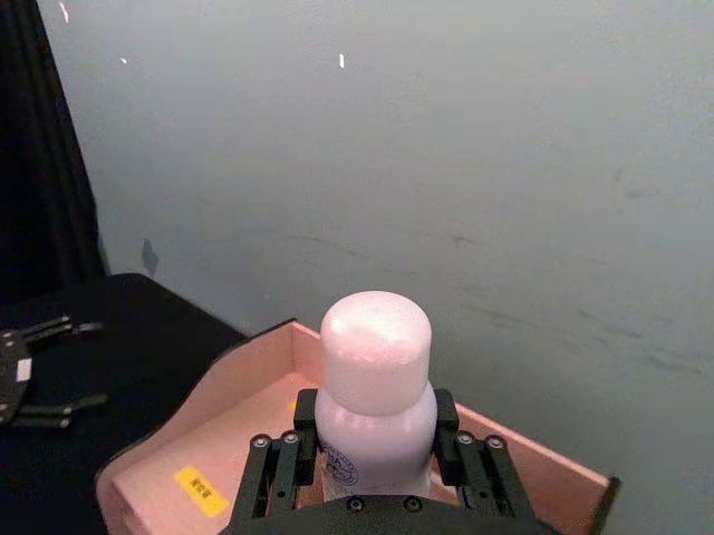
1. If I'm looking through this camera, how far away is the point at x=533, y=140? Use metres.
0.306 metres.
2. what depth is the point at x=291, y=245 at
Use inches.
20.5 inches.
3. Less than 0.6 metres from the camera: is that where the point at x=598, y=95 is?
Yes.
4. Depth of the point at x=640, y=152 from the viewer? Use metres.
0.267 metres.
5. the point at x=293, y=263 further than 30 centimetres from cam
Yes.
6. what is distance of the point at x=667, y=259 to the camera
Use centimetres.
27.5 centimetres.
